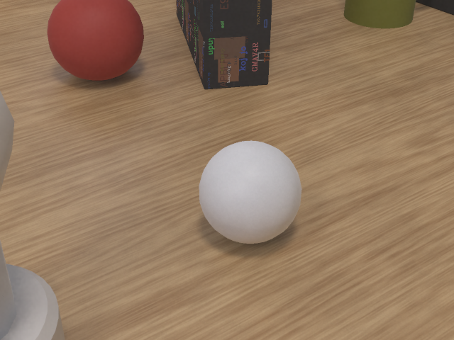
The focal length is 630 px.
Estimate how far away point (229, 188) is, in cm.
32.3
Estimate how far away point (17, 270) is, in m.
0.285
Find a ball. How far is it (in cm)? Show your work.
Pixel: (250, 192)
Edges: (199, 192), (301, 192)
Size in pixels = 301 − 199 = 102 px
Real size ≈ 5.4 cm
Depth = focal length × real size / size in pixels = 630 × 5.4 / 102 = 33.4 cm
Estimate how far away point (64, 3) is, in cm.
49.7
